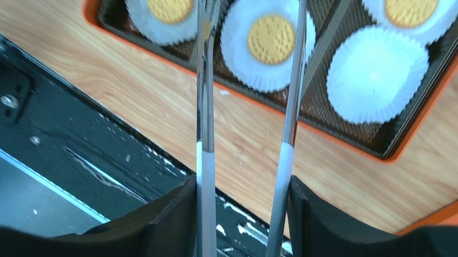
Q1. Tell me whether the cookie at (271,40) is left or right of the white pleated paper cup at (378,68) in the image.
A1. Left

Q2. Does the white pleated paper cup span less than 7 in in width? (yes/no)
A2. Yes

